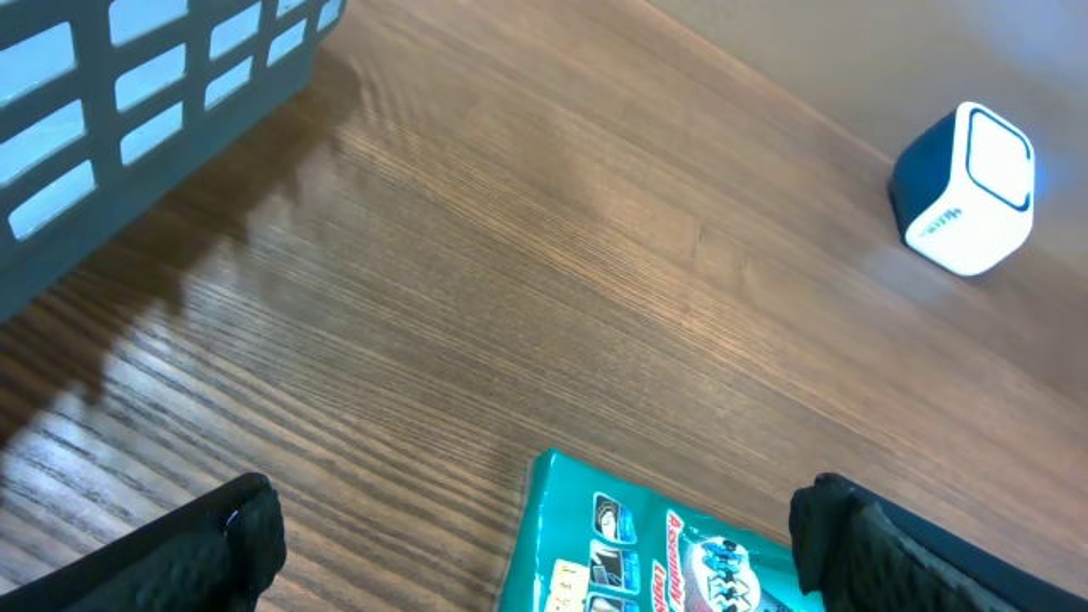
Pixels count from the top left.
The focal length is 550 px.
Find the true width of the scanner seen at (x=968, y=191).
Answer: Close to 0.122 m.
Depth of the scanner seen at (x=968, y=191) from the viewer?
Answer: Close to 0.437 m.
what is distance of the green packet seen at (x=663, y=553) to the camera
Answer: 0.203 m from the camera.
